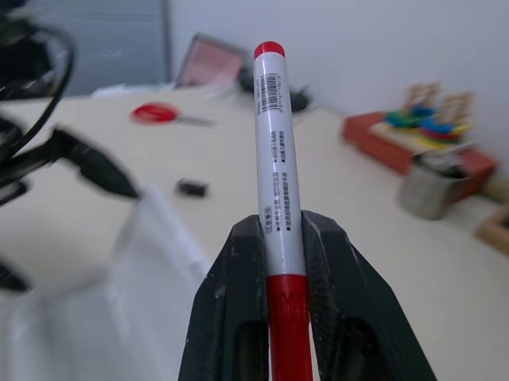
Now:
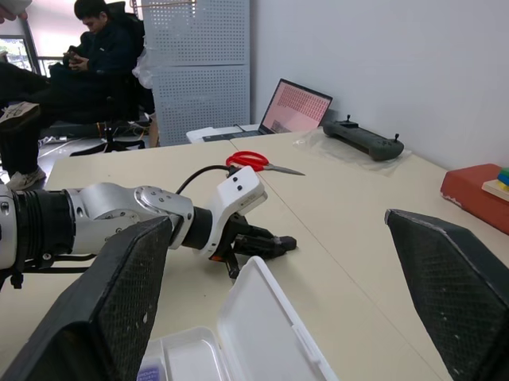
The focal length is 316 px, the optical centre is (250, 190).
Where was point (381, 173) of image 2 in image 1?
hidden
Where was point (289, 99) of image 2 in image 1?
[204, 57]
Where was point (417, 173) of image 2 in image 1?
[322, 122]
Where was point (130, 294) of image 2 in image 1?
on the gripper
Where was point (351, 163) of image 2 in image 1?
hidden
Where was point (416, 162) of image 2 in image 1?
[322, 112]
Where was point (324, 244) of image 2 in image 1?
[229, 187]
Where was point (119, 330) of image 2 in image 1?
on the gripper
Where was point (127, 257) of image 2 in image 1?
on the gripper
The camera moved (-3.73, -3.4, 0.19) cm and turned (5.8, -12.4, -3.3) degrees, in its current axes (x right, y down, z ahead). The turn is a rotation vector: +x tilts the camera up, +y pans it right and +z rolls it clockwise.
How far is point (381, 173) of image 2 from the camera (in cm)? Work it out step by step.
Match in image 1: hidden, so can't triangulate
Estimated depth ~ 66.0 cm
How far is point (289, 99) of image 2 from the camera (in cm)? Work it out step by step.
Match in image 1: (204, 57)
Lens distortion: small
With the camera's turn undone = (204, 57) rotated by (-5.8, 12.4, 3.3) degrees = (280, 94)
Disparity in x = 280 - 289 = -9 px, too small to triangulate
Estimated depth ~ 122.8 cm
